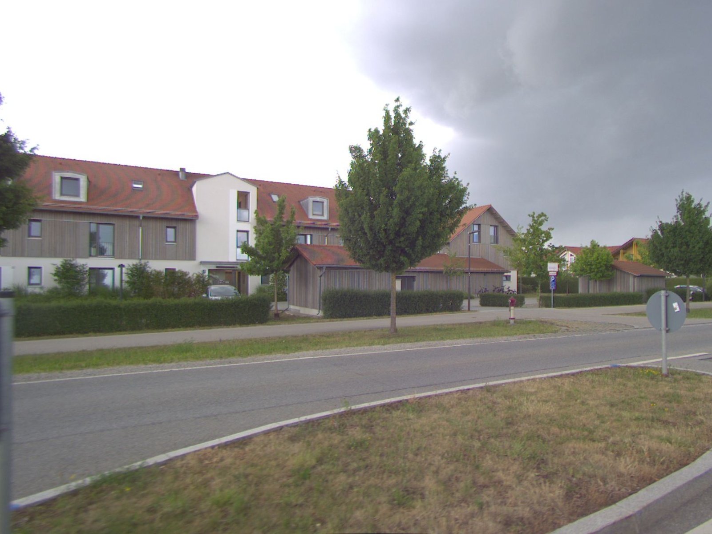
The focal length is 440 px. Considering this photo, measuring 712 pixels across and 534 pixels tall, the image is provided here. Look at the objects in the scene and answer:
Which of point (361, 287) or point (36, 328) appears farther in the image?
point (361, 287)

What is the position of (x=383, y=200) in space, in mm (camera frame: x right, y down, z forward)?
(859, -1921, 13230)

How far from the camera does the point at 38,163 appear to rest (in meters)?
31.1

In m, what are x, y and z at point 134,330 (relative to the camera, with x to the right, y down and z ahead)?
(-7.17, 1.99, 14.64)

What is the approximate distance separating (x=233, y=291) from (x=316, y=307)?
4779mm

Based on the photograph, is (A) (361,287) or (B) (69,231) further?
(B) (69,231)

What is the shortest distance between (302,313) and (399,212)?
944cm

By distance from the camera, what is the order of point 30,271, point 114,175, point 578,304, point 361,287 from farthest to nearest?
point 114,175, point 30,271, point 578,304, point 361,287

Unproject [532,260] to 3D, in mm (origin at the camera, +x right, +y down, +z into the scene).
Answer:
(11776, -424, 28566)

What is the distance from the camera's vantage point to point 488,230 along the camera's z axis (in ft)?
167

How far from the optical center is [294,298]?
975 inches

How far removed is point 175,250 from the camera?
31.9 m

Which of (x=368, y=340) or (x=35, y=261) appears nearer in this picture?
(x=368, y=340)

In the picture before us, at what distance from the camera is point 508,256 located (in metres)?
52.2

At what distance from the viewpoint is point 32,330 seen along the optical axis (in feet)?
48.2

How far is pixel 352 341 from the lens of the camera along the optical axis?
1062cm

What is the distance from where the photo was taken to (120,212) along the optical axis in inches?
1199

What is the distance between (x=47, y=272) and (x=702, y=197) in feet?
127

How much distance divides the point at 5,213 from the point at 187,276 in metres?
20.4

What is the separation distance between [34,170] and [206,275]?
13045mm

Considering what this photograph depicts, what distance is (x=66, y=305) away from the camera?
1561cm

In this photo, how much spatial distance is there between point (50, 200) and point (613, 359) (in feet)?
104

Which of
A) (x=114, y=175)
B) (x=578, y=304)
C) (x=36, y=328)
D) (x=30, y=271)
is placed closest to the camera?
(x=36, y=328)
